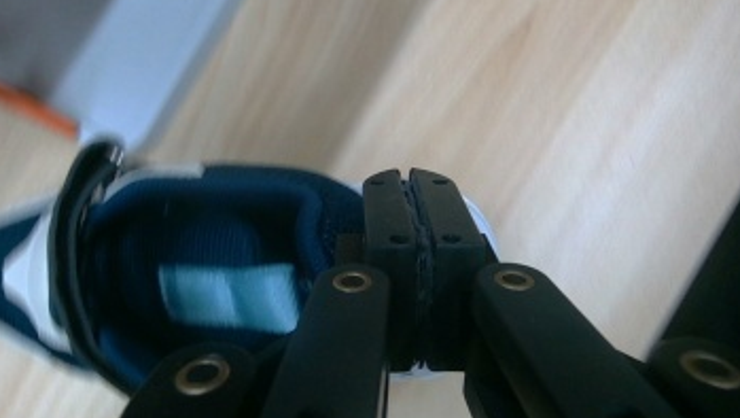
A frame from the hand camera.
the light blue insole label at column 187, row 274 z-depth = 14.6cm
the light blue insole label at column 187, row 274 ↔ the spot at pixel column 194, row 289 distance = 0.5cm
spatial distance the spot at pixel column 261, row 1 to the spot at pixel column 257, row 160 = 8.2cm
